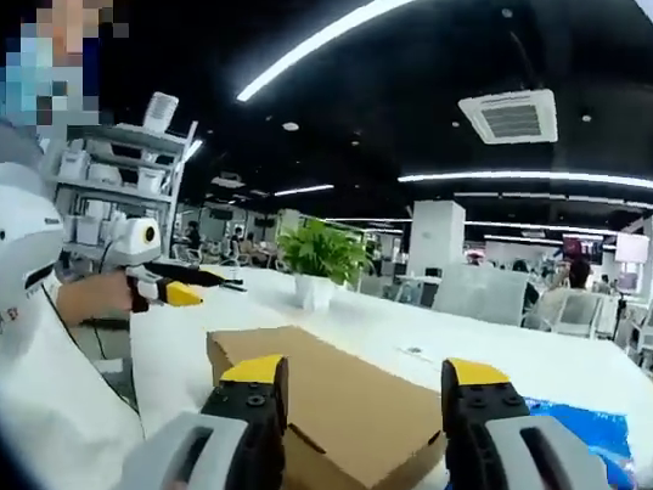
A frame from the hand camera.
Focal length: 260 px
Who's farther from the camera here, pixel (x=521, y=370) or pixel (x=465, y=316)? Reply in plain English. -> It's pixel (x=465, y=316).
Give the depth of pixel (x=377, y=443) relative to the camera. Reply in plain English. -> Estimated at 5.5 inches.
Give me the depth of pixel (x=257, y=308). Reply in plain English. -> Around 32.7 inches.
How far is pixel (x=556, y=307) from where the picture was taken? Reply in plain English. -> 61.7 inches from the camera.
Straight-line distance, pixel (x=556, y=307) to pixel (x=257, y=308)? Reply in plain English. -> ~95.8 inches
